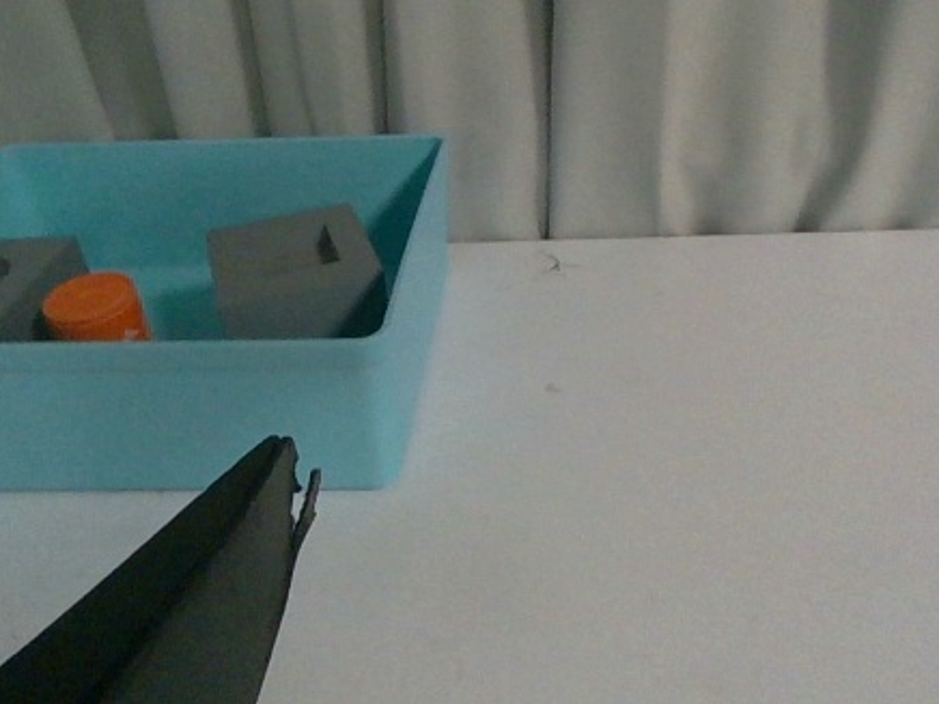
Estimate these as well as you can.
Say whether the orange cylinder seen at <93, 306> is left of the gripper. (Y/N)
Y
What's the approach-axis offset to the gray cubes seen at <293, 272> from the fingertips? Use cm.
32.6 centimetres
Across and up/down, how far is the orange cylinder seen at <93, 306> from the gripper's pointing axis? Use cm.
left 24.5 centimetres, then down 18.2 centimetres
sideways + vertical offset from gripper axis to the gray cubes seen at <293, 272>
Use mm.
left 144 millimetres, then down 176 millimetres
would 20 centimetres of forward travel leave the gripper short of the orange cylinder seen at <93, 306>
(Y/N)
Y
